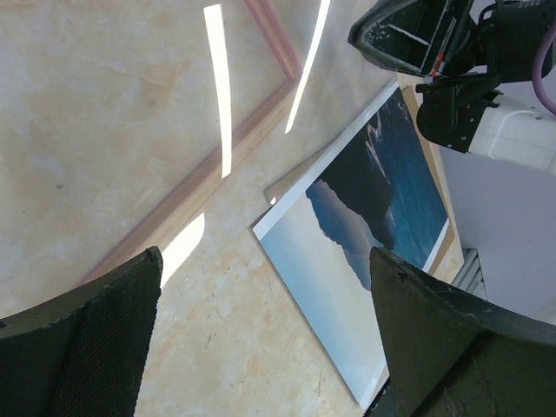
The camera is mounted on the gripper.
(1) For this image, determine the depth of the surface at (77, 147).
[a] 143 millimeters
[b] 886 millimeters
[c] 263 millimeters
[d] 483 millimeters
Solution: c
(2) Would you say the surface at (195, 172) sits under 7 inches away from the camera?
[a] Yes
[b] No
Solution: b
